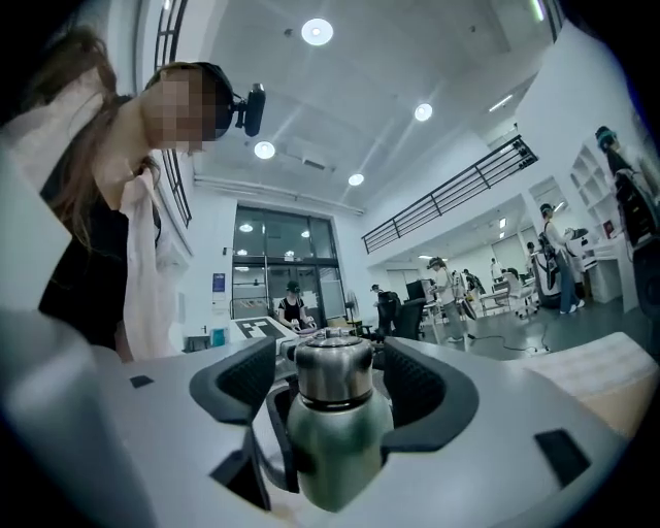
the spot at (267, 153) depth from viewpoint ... 352 cm
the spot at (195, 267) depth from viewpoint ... 340 cm
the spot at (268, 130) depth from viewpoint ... 331 cm
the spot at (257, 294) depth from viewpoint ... 403 cm
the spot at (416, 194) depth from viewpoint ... 443 cm
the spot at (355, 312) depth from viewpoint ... 429 cm
